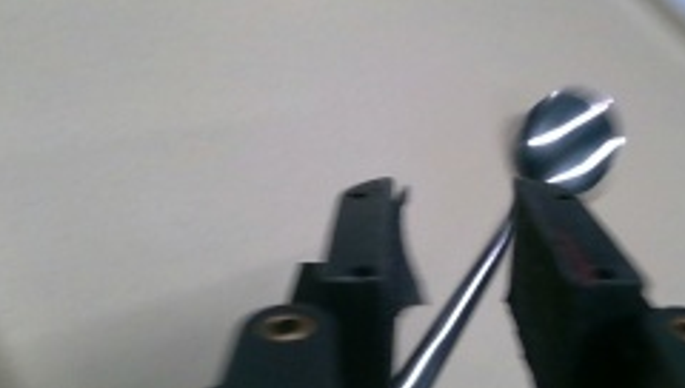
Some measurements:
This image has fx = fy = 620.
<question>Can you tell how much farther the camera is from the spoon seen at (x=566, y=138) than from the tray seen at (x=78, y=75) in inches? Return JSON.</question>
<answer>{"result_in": 1.9}</answer>
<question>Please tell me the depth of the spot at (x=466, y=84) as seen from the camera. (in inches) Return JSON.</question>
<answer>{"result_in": 9.6}</answer>
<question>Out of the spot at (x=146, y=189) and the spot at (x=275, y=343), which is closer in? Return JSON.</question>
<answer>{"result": "spot at (x=275, y=343)"}</answer>
